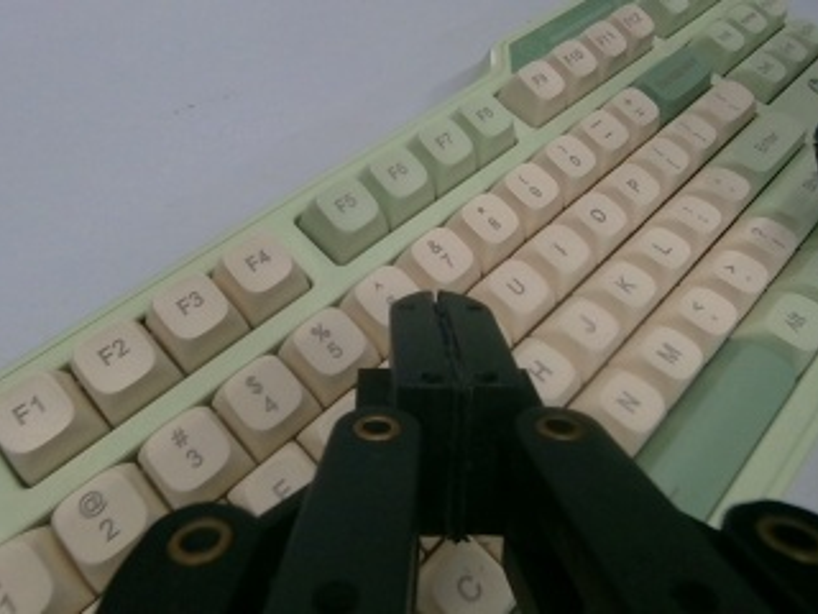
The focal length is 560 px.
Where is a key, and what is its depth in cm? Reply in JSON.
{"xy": [42, 420], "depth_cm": 11.1}
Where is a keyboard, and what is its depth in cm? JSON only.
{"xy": [596, 198], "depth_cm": 16.2}
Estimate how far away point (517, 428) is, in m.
0.070
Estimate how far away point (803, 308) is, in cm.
14.8
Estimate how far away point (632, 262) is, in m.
0.153
